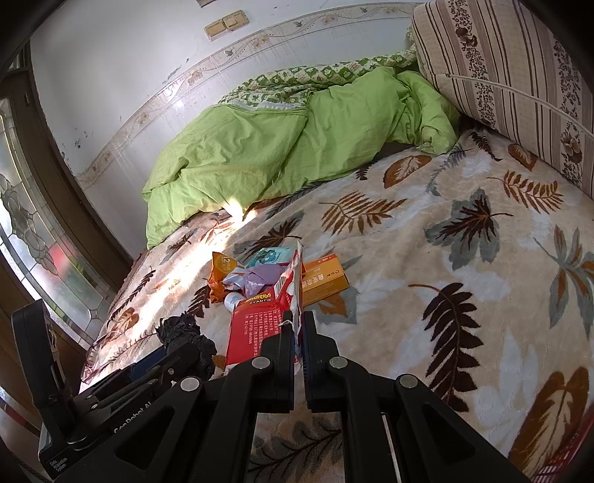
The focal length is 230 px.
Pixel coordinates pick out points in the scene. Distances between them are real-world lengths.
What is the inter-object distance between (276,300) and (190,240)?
0.55 meters

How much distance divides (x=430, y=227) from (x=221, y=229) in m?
0.49

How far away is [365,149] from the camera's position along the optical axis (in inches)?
20.03

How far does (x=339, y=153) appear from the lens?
1.730ft

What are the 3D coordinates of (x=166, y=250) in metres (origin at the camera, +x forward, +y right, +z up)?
(0.656, -0.410, 0.018)

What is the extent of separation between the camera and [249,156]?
54.0 cm

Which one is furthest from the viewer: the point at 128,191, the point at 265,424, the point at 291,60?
the point at 128,191

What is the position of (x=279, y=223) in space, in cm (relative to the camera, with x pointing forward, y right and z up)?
(46.3, -2.8, 6.8)

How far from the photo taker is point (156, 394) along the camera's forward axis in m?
0.10

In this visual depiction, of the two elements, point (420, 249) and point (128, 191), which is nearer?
point (420, 249)

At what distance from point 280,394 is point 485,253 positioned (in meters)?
0.28

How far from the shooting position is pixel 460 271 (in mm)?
208

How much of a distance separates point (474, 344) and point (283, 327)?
176 mm

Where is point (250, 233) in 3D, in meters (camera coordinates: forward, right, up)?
(0.491, -0.093, 0.050)

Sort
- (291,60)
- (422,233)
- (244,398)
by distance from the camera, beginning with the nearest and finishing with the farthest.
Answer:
1. (244,398)
2. (422,233)
3. (291,60)

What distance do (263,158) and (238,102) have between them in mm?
250

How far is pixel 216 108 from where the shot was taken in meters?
0.59

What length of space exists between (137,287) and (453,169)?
0.87 meters

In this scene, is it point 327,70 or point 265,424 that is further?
point 327,70

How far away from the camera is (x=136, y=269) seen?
702 mm

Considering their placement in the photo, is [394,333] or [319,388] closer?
[319,388]

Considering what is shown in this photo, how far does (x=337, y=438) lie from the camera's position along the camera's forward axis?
0.14 metres

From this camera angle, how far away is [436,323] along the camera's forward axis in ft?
0.60
